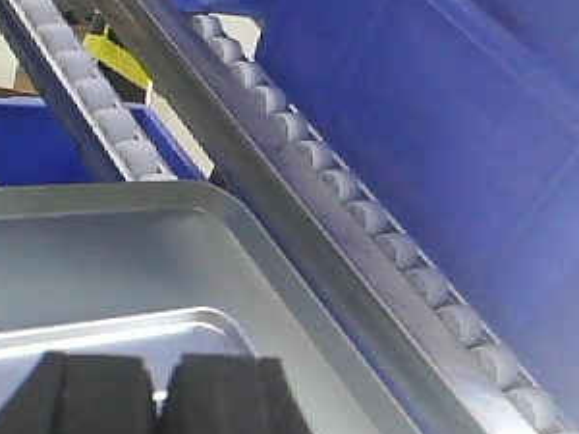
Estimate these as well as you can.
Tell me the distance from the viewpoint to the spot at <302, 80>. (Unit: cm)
around 77.2 cm
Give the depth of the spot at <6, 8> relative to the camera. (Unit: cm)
around 73.1 cm
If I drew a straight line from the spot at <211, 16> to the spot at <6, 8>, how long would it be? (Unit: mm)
around 177 mm
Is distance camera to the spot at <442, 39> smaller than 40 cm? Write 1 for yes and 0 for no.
0
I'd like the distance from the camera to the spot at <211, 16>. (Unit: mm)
around 814 mm
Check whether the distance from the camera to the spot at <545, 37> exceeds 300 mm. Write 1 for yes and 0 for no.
1
